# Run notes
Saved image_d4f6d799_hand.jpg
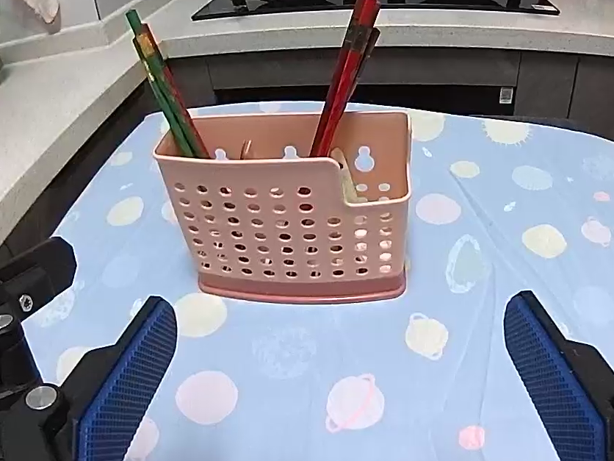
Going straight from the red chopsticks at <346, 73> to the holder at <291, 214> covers eleven centimetres.
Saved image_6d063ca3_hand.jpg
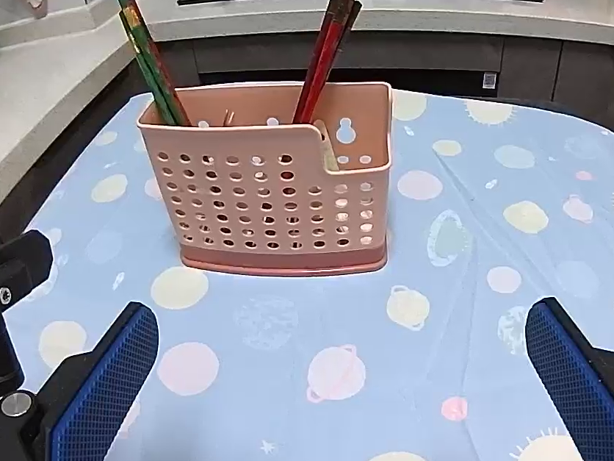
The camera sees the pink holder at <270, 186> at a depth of thirty-three centimetres.
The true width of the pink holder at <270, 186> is eighteen centimetres.
